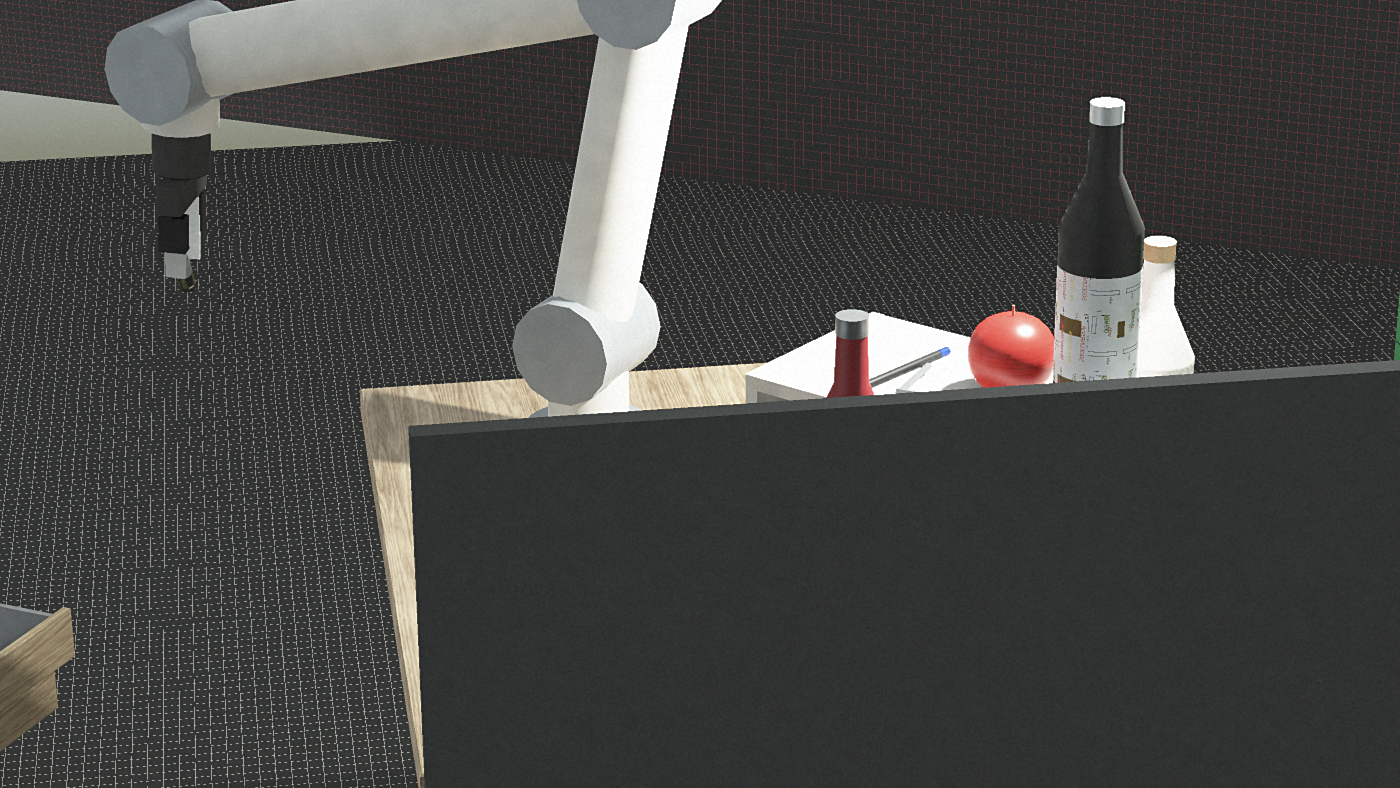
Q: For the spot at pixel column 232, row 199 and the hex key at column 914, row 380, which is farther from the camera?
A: The spot at pixel column 232, row 199.
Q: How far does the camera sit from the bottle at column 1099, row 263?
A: 2.72 m.
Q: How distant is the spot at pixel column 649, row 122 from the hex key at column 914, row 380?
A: 0.37 m.
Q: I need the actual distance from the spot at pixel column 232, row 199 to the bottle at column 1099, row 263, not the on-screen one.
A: 4.43 m.
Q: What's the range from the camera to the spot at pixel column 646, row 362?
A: 5.96 m.
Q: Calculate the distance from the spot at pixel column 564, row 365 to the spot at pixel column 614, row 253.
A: 0.13 m.
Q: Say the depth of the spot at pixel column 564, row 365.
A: 3.09 m.
